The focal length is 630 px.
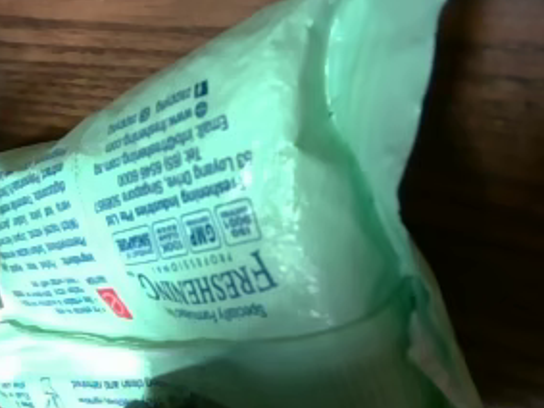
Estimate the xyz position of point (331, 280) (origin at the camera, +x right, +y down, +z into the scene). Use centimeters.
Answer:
(0.6, 0.7, 6.3)

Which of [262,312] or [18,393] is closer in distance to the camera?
[262,312]

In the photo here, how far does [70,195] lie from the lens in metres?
0.079

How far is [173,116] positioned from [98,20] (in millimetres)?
33

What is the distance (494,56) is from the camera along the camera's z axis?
6.8 centimetres

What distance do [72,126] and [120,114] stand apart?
0.111 ft

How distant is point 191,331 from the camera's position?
3.07 inches

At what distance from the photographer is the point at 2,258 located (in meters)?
0.102

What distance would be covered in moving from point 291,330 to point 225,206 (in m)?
0.016

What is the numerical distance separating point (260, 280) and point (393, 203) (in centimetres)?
1.6

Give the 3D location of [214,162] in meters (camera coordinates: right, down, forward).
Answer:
(-0.006, -0.004, 0.063)

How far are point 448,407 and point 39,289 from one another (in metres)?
0.062

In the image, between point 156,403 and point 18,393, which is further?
point 18,393

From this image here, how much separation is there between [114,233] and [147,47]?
0.028 meters

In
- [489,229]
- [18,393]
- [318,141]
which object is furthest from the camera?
[18,393]

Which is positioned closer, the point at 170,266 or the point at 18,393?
the point at 170,266

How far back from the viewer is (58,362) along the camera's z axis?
0.333 ft

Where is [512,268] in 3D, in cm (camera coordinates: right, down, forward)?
(2.8, 0.8, 8.0)

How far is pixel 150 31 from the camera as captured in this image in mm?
86

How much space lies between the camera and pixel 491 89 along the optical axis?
7.0cm

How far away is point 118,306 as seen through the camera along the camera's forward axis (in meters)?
0.084

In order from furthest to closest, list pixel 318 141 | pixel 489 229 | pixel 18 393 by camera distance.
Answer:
pixel 18 393
pixel 489 229
pixel 318 141

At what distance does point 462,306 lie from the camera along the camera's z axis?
0.282ft
